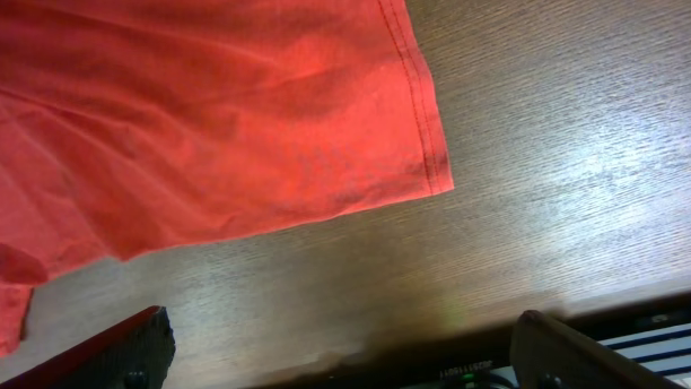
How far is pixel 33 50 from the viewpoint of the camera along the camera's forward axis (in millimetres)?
237

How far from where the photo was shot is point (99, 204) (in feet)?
0.93

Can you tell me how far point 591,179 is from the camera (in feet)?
0.81

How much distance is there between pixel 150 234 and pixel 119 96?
11.0 centimetres

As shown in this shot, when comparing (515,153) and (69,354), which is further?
(515,153)

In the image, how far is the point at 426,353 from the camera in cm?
32.9

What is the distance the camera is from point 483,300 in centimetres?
29.9

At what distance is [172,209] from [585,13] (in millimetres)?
301

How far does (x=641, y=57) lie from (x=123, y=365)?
286 mm

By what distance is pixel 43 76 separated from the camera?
0.791ft

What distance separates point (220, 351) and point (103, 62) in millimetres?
267

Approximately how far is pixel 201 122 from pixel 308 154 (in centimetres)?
7.5

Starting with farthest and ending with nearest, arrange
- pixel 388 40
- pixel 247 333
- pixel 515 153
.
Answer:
pixel 247 333 → pixel 515 153 → pixel 388 40

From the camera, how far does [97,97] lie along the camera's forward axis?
0.798 ft

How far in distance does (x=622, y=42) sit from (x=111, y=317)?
18.01 inches

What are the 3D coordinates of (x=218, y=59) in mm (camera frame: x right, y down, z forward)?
(-80, -85, 228)

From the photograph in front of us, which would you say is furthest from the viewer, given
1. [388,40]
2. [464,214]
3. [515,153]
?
[464,214]

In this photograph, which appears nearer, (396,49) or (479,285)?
(396,49)

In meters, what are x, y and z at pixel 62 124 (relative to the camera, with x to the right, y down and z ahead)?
(-0.199, -0.049, 0.253)

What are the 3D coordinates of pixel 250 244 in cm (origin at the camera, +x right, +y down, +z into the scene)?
(-7.7, 4.1, 29.6)

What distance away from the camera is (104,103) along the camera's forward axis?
244 mm

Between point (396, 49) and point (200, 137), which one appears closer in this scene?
point (396, 49)

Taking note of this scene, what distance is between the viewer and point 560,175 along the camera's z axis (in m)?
0.25
